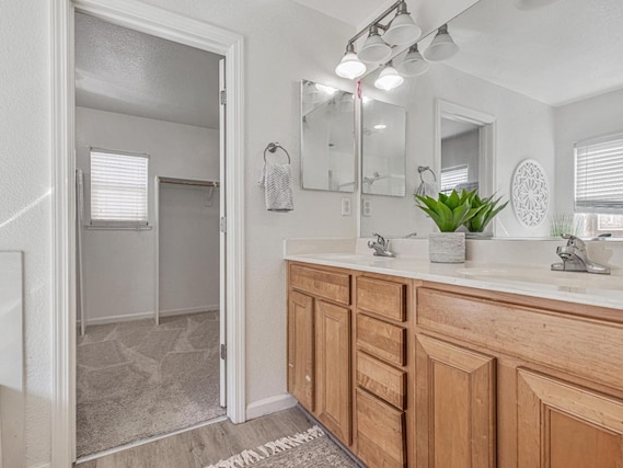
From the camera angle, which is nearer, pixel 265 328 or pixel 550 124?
pixel 550 124

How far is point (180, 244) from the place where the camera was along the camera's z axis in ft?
13.4

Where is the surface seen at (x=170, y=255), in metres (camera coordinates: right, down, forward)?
(-1.80, 0.28, 4.02)

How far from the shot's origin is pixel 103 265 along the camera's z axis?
11.7 feet

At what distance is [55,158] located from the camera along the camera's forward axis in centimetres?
135

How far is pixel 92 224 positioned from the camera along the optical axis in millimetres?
3515

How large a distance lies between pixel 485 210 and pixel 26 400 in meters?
2.14

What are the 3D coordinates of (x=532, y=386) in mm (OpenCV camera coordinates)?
(532, 366, 778)

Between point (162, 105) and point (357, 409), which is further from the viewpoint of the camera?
point (162, 105)

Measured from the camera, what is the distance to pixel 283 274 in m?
1.91

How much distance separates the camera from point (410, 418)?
1.09m

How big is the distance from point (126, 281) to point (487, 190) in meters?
3.79

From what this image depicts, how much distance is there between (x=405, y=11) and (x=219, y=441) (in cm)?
240

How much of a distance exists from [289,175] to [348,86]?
2.78 feet

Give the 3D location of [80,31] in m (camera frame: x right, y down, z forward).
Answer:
(-1.61, -1.41, 2.19)

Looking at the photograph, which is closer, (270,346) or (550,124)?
(550,124)

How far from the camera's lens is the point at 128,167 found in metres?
3.71

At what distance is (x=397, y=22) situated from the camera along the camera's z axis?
167cm

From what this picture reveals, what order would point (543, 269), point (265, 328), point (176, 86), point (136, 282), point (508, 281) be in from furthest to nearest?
point (136, 282) → point (176, 86) → point (265, 328) → point (543, 269) → point (508, 281)

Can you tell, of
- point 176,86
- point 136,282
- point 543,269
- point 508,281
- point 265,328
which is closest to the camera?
point 508,281

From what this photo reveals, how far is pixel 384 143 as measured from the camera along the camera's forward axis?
2.07 m

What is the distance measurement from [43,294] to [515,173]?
6.84 ft

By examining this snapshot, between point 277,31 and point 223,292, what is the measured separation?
157 centimetres
